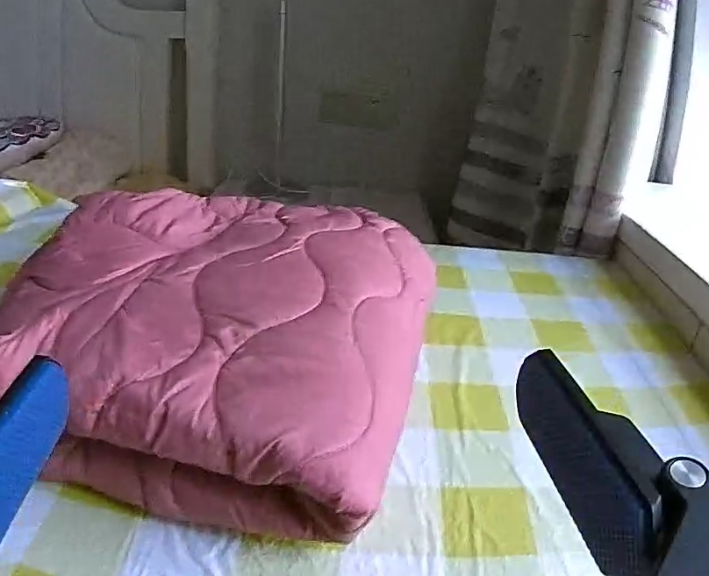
How far does the camera sit from pixel <587, 364>?
43.7 centimetres
Compute the depth of the bed seen at <490, 515> in camera coordinates.
29.1 centimetres
Please tell me the depth of pixel <238, 479> as seen from the camera.
25.4 centimetres
which of pixel <322, 377> and pixel <163, 46> does the camera see from farther away
Pixel <163, 46>
How much distance separates the camera from pixel <20, 532>?
23.4 centimetres
Please identify which of pixel <187, 454> and pixel <238, 227> is nearest the camera.
Pixel <187, 454>
